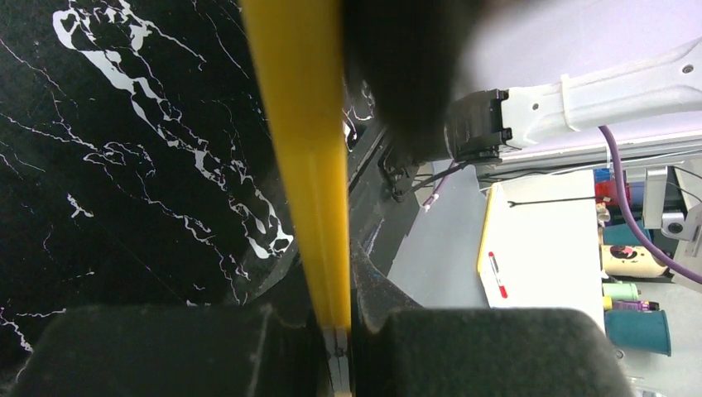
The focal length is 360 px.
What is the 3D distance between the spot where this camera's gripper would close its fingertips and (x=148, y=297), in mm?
142

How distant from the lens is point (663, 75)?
0.31 meters

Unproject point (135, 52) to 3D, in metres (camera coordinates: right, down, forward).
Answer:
(-0.131, -0.093, 0.221)

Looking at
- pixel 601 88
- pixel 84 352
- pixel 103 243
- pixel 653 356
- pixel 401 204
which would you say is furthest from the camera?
pixel 653 356

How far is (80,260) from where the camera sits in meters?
0.19

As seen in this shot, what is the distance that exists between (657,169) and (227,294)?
2.590ft

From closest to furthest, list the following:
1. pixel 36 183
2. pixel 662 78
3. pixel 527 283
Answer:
pixel 36 183 → pixel 662 78 → pixel 527 283

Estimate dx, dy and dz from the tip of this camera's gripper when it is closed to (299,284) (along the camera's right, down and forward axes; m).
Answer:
(-0.009, 0.004, -0.057)

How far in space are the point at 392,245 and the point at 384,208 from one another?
0.05 metres

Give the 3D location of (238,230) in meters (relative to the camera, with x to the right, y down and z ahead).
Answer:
(-0.081, 0.022, 0.275)

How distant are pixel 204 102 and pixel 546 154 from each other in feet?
2.29

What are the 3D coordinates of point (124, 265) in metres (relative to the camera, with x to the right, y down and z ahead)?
(-0.129, 0.037, 0.208)

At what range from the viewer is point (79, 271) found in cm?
18.9

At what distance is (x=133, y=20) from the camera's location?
0.726ft

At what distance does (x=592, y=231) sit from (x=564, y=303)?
703 millimetres

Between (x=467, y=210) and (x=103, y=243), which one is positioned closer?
(x=103, y=243)

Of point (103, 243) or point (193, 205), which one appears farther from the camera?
point (193, 205)

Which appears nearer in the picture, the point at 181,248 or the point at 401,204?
the point at 181,248

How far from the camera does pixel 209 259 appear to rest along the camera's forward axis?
0.25 m

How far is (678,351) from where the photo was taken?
6.444ft

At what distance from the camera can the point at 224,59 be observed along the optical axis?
0.28m

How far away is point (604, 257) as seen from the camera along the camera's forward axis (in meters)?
2.48

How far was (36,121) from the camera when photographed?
0.587 ft

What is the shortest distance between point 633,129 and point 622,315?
2.02 meters

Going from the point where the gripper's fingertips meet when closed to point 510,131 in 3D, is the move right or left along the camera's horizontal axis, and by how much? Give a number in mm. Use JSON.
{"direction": "right", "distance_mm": 191}

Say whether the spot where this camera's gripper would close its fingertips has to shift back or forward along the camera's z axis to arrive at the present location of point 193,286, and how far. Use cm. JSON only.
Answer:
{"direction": "forward", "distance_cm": 9.2}

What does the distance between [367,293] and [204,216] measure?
19.6cm
